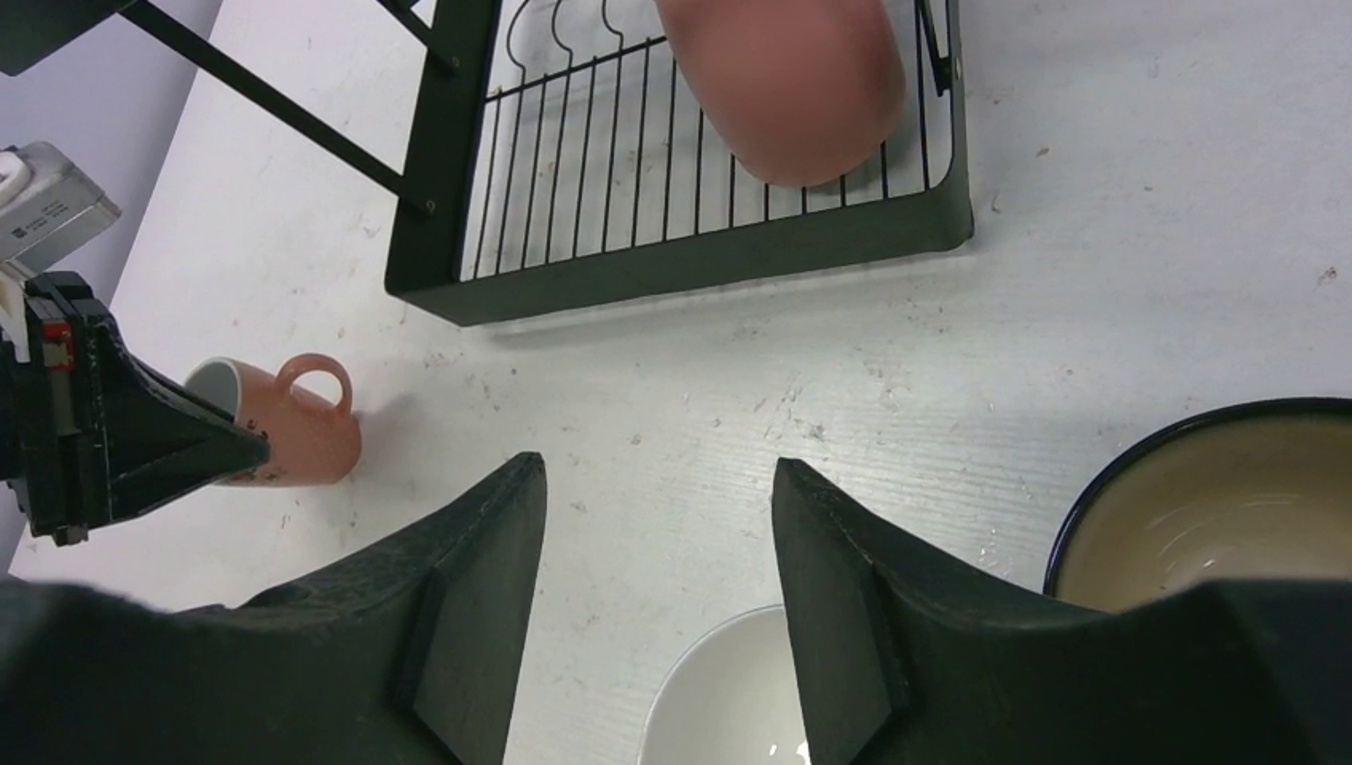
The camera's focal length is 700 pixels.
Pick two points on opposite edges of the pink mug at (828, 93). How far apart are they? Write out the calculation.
True size ≈ 8.7 cm
Endpoints: (694, 93), (903, 93)
Apparent size = 903 − 694 = 209 px
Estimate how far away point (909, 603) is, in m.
0.070
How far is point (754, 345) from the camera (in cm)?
32.6
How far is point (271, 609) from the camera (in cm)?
6.6
